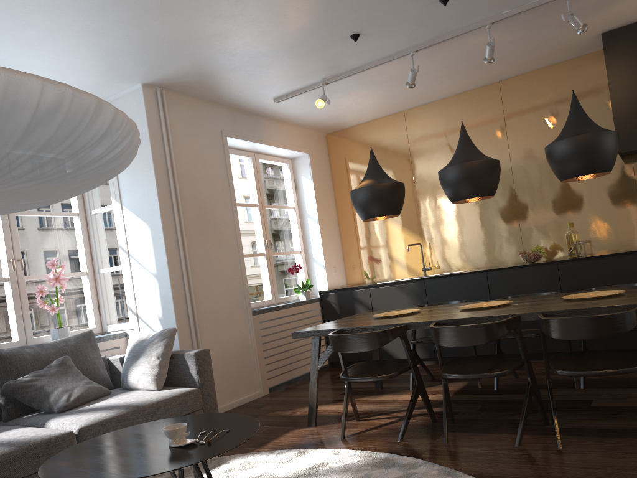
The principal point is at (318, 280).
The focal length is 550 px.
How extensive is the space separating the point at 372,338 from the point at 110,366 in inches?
88.1

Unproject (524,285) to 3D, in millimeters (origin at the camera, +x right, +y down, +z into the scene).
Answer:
(1888, 46, 5037)

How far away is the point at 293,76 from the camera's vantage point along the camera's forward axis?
187 inches

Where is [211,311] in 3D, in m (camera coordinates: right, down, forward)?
(-0.93, 0.27, 4.80)

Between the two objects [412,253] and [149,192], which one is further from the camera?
[412,253]

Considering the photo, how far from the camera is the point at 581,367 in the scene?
2.81 meters

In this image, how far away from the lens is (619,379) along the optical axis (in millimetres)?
3967

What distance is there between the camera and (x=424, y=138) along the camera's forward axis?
6.16 meters

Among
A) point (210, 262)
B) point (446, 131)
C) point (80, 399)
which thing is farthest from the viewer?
point (446, 131)

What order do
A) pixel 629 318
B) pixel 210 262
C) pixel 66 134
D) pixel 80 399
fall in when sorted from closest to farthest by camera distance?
pixel 66 134 < pixel 629 318 < pixel 80 399 < pixel 210 262

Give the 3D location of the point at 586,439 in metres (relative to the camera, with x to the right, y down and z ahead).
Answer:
(1.40, 0.83, 2.87)

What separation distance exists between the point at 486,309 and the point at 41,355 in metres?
3.02

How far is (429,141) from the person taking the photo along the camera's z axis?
613 centimetres

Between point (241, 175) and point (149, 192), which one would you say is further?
point (241, 175)

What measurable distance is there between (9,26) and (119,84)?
1.14 metres

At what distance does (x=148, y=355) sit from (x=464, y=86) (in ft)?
13.6

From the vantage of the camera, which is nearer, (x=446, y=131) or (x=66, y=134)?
(x=66, y=134)

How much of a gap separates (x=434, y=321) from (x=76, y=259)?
170ft

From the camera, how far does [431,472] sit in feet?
8.88

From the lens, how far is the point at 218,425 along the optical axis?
7.69 feet

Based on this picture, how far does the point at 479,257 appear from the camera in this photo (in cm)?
594

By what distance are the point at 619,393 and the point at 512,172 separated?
2803mm

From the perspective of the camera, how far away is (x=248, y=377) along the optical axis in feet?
16.7
